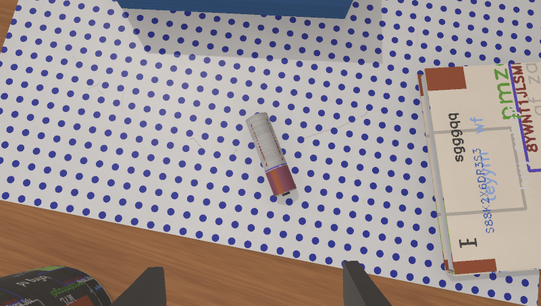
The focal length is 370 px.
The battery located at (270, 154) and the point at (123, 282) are 11.5 cm apart.
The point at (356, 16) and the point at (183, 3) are 11.4 cm apart.
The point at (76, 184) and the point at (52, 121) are 4.3 cm apart.
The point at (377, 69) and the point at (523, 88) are 9.0 cm apart.
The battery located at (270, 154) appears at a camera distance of 21.9 cm.
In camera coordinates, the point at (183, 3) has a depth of 23.7 cm.
